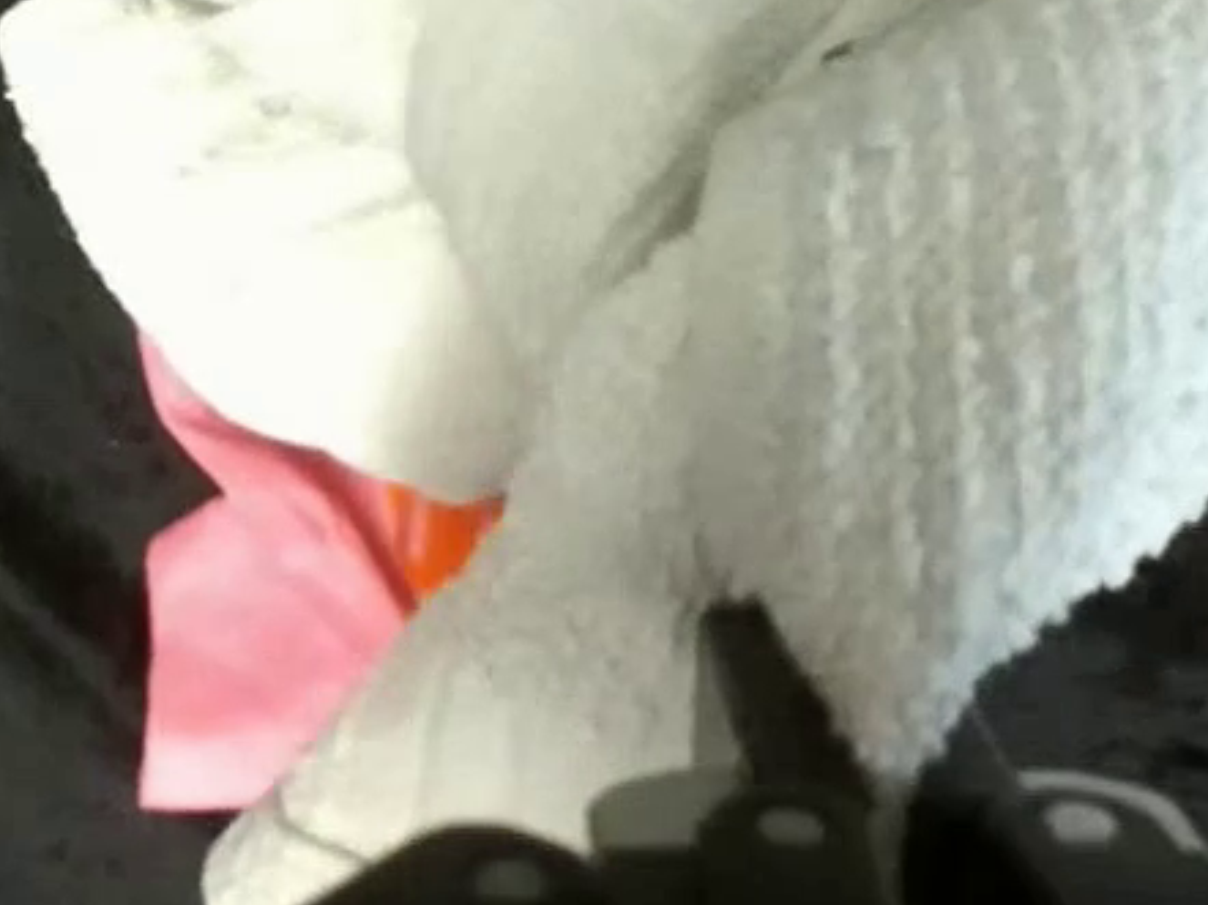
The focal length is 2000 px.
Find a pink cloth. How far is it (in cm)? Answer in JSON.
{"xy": [271, 570], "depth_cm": 34.6}
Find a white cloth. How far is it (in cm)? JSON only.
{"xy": [709, 64], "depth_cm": 20.3}
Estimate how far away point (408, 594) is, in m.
0.342
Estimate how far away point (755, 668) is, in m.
0.154
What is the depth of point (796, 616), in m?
0.168
